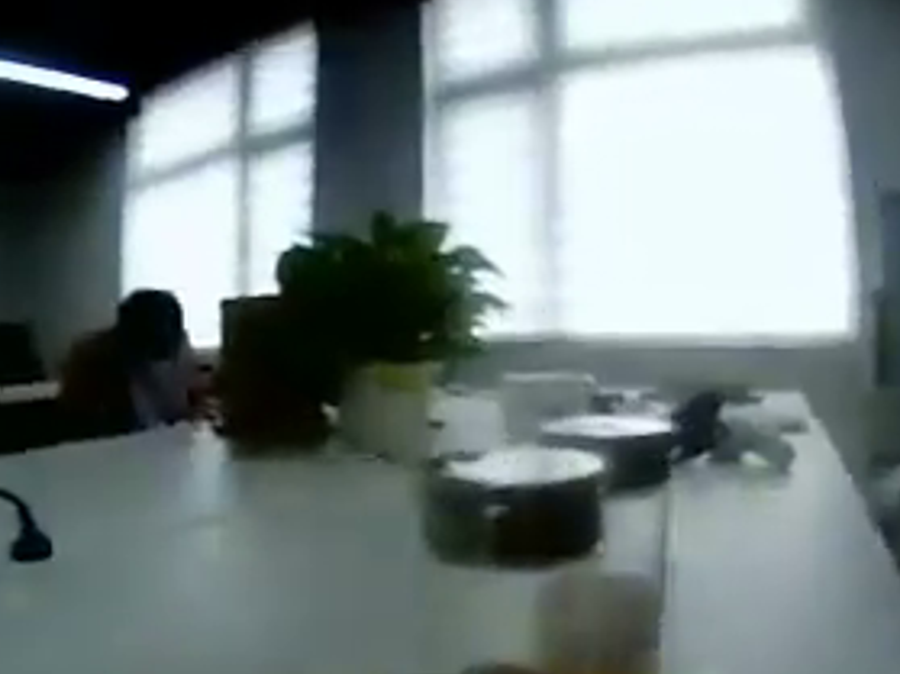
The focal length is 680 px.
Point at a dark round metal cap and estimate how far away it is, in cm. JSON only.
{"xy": [517, 504], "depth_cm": 17.8}
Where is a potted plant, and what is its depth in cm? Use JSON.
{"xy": [388, 301], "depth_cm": 103.6}
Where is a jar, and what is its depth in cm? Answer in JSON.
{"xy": [624, 649], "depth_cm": 23.9}
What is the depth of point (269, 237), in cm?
351.0
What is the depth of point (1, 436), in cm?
245.6
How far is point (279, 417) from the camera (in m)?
1.152
